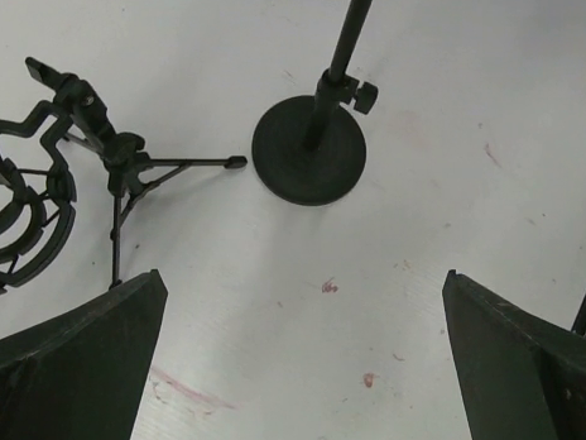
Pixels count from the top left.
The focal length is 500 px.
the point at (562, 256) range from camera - 50 cm
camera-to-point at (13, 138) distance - 48 cm
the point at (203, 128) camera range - 50 cm
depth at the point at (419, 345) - 46 cm
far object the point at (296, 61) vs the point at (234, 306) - The point at (296, 61)
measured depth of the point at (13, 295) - 45 cm
